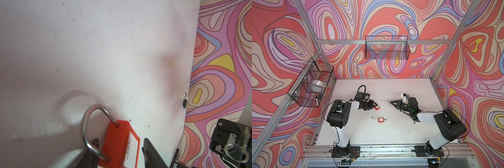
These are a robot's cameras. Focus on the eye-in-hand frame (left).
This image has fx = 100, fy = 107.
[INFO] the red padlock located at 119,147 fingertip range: 3mm
